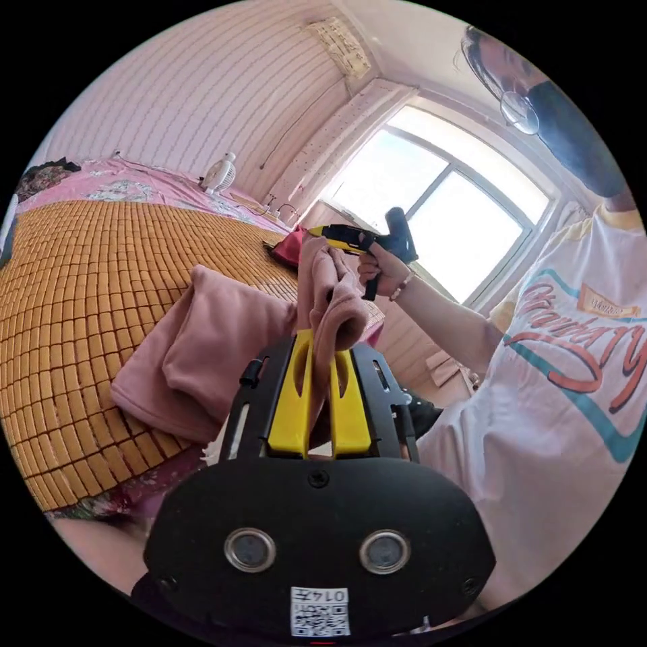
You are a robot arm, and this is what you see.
In terms of distance to the camera, which is greater: pixel 263,283 or pixel 364,266?
pixel 263,283
In terms of distance to the camera, which is greater: pixel 374,281 or pixel 197,226?
pixel 197,226
In terms of distance to the camera, which is greater: pixel 292,293 or pixel 267,399?
pixel 292,293
